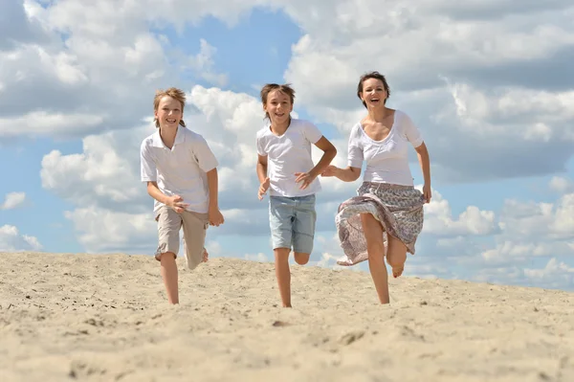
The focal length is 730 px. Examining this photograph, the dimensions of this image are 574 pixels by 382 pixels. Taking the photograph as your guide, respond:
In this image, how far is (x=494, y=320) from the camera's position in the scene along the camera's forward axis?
518cm

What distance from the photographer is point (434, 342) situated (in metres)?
4.32

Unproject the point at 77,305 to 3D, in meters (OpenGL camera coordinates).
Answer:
(-2.69, -1.48, -9.33)

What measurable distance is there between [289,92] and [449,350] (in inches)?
128

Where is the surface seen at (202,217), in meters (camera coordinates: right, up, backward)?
(-0.78, -0.25, -6.68)

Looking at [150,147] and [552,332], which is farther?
[150,147]

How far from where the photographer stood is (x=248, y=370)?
366 cm

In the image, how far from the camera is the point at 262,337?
4.48 metres

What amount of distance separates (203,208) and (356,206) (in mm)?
1409

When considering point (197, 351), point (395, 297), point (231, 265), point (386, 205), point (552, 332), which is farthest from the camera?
point (231, 265)

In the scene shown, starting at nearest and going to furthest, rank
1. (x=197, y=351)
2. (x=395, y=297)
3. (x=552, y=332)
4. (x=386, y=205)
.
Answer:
(x=197, y=351)
(x=552, y=332)
(x=386, y=205)
(x=395, y=297)

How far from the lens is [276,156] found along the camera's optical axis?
21.5ft

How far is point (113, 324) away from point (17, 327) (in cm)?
65

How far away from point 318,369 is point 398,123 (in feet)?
11.0

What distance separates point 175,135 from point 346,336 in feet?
9.86

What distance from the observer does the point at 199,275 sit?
40.0 ft

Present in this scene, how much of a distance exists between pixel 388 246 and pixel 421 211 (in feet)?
1.47

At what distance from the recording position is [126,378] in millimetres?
3697

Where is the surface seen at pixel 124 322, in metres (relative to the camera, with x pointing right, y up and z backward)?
(-1.17, -0.95, -5.25)

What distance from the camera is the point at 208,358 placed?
3953 millimetres

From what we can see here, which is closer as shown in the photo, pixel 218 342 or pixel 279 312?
pixel 218 342

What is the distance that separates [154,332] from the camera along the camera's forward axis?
186 inches

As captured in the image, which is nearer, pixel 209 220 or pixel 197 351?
pixel 197 351
